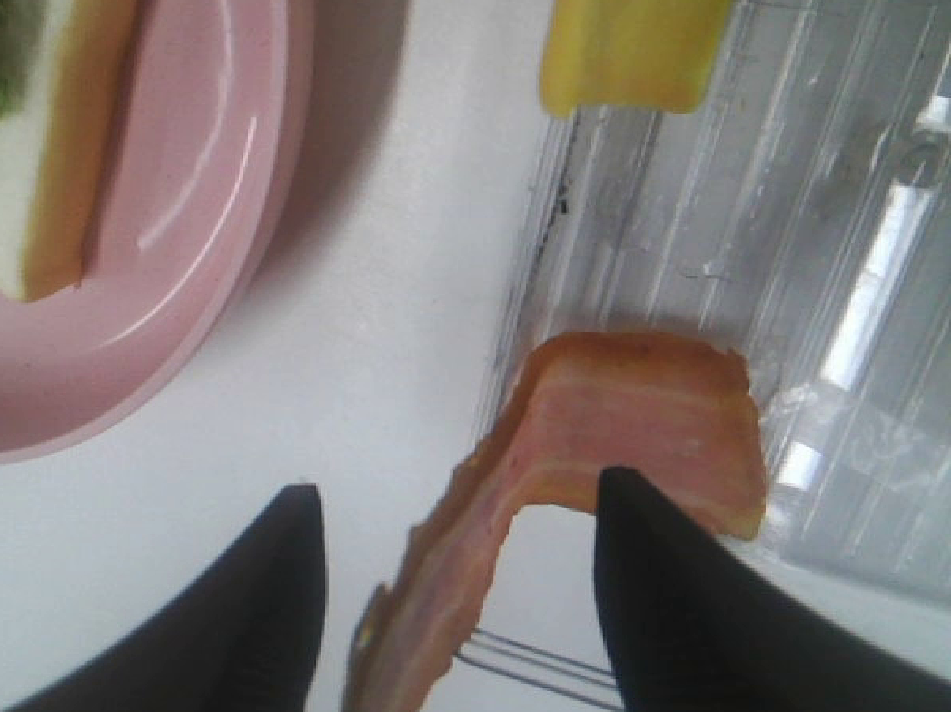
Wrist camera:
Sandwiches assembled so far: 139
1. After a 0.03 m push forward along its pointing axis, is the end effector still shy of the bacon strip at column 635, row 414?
yes
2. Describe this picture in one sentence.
A close-up view shows a floppy strip of bacon between two dark gripper fingers, partly over a clear ridged tray, with a pink plate of bread nearby on a white surface.
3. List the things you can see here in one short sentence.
There is a bacon strip, a clear plastic tray, a yellow piece that looks like cheese, a pink plate with bread on it, and two dark gripper fingers.
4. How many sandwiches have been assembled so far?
139 sandwiches
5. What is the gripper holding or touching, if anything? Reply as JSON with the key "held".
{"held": "bacon strip"}
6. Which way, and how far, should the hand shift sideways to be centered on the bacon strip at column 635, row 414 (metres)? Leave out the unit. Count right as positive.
0.042
